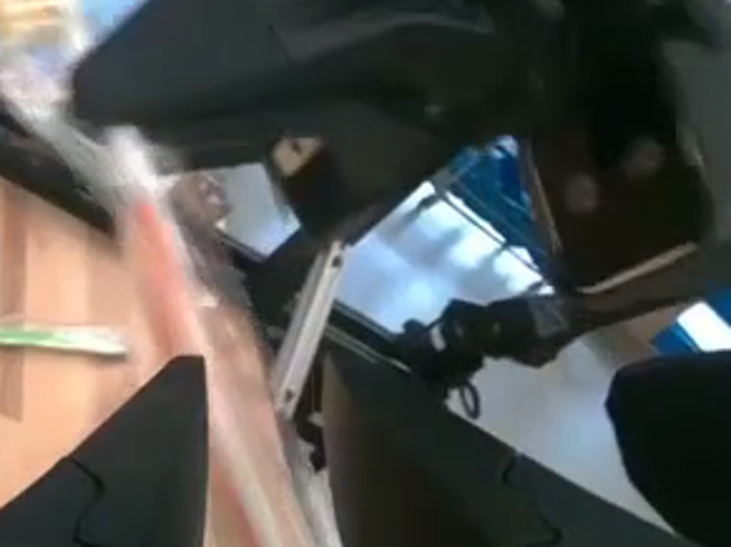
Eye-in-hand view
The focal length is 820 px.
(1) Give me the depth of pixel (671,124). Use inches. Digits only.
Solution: 6.8
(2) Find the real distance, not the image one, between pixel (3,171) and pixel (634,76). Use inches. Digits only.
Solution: 19.3
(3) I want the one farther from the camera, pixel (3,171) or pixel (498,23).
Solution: pixel (3,171)
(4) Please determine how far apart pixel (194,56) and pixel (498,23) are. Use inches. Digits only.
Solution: 2.1
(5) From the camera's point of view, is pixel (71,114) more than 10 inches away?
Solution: No.
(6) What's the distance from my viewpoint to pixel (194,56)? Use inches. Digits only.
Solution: 5.6
